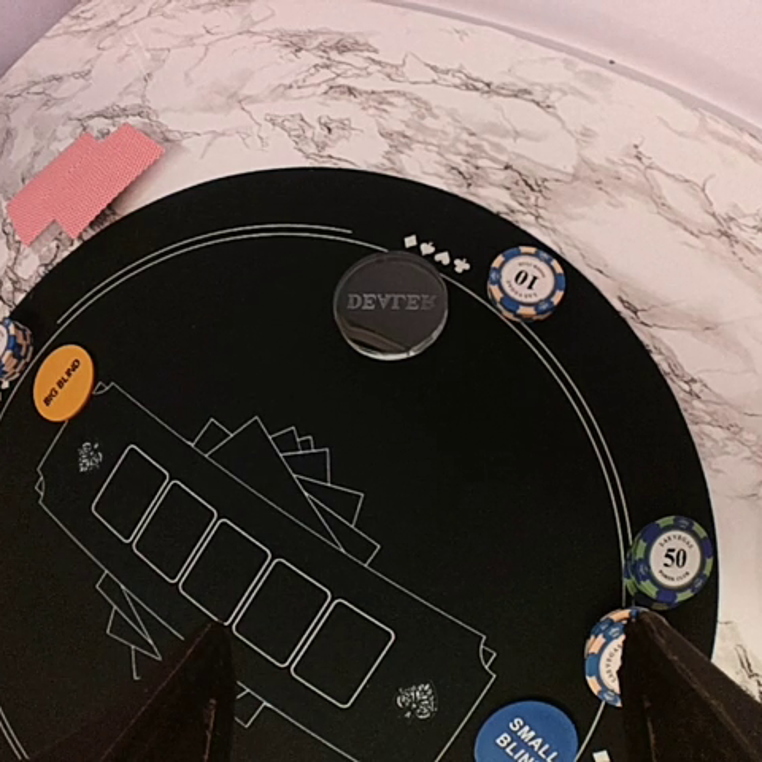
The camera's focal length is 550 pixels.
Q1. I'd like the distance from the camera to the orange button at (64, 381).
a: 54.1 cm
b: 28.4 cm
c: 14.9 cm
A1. b: 28.4 cm

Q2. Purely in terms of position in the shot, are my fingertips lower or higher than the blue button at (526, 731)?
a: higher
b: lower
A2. a: higher

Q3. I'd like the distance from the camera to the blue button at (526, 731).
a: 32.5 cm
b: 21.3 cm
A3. b: 21.3 cm

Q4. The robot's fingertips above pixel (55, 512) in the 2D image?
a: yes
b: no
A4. b: no

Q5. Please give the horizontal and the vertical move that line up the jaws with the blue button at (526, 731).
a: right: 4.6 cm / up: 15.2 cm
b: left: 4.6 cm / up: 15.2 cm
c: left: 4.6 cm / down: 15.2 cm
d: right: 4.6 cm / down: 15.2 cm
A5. d: right: 4.6 cm / down: 15.2 cm

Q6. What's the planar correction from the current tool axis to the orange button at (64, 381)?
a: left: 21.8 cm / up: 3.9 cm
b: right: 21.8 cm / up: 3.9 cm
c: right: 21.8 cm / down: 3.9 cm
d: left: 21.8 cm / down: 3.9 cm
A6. d: left: 21.8 cm / down: 3.9 cm

